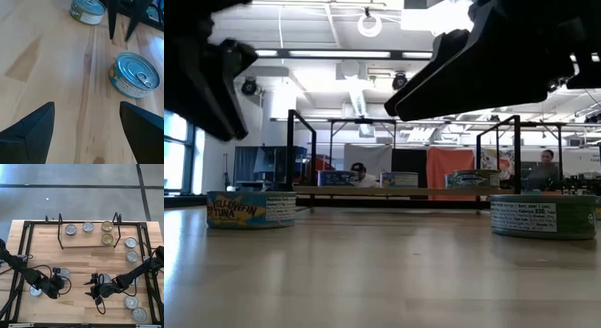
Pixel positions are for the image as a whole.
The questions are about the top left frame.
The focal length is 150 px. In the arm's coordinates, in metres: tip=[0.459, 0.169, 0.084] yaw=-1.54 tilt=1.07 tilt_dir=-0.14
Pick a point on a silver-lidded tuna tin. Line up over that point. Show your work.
Silver-lidded tuna tin: at (136, 75)
Going straight down, the gripper lands at: (61, 143)
Offset right in the picture ≈ 0.113 m
Offset up in the picture ≈ 0.112 m
Picture right, in the arm's axes = (cos(yaw), sin(yaw)) = (cos(-1.54), sin(-1.54)) = (0.031, -1.000)
Picture up, in the arm's axes = (-sin(yaw), cos(yaw)) = (1.000, 0.031)
Move = offset right × picture right + offset up × picture up = 0.113 × (0.031, -1.000) + 0.112 × (1.000, 0.031) = (0.116, -0.110) m
Goal = tip + move = (0.459, 0.169) + (0.116, -0.110) = (0.575, 0.059) m
Length of the move = √(0.116² + (-0.110)²) = 0.160 m
Lined up to begin with (within 0.02 m)? 0.160 ≥ 0.02, so no
